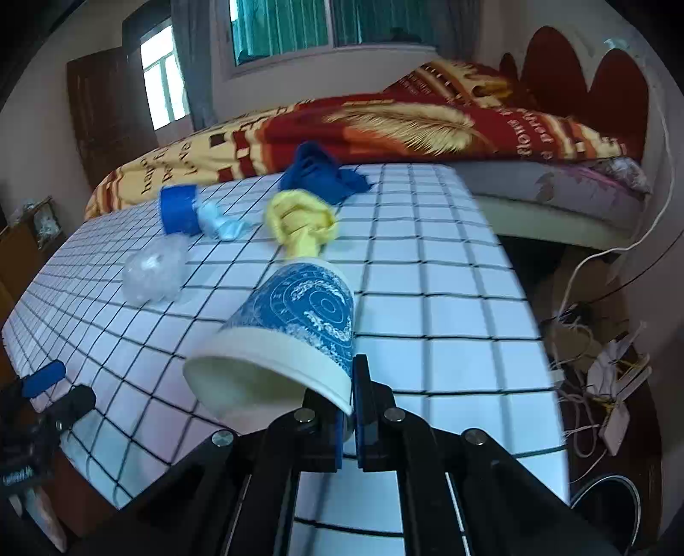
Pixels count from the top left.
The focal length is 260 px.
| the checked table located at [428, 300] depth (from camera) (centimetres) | 18 |
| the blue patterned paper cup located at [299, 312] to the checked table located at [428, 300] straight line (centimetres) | 11 |
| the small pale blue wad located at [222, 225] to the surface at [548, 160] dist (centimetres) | 62 |
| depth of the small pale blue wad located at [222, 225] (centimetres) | 27 |
